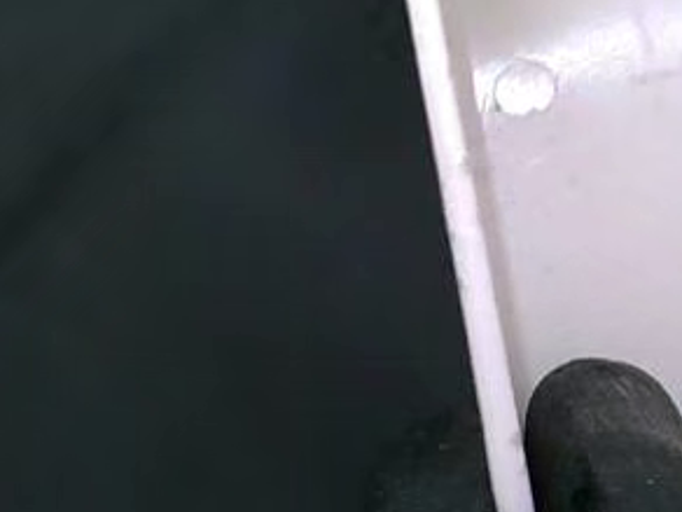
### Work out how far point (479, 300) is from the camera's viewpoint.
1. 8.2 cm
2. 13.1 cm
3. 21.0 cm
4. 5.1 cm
1

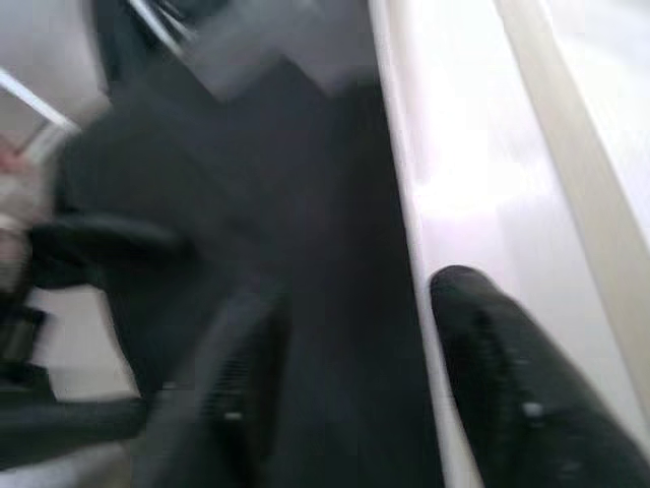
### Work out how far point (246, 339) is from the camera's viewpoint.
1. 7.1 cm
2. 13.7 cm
1

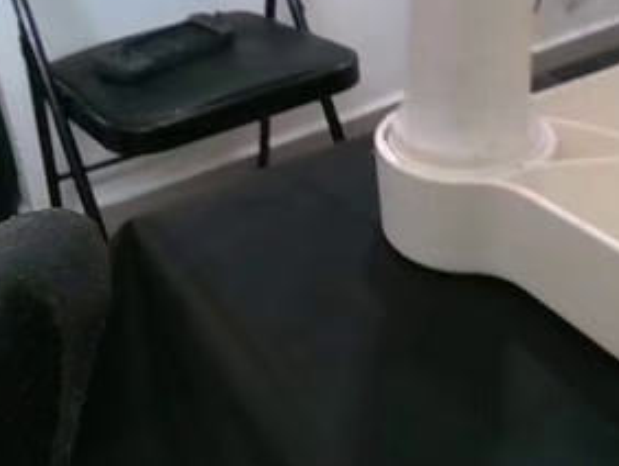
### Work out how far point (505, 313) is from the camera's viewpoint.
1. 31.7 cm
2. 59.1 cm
1

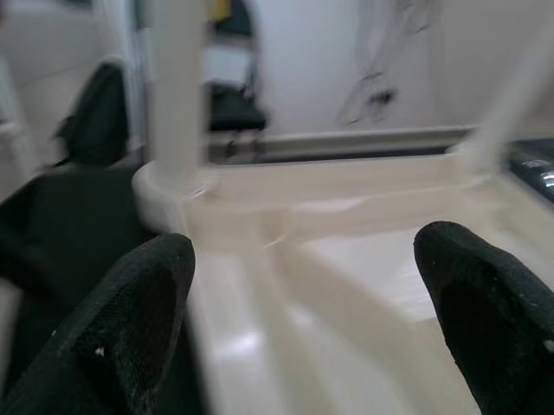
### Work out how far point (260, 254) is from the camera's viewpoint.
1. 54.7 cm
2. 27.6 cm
2

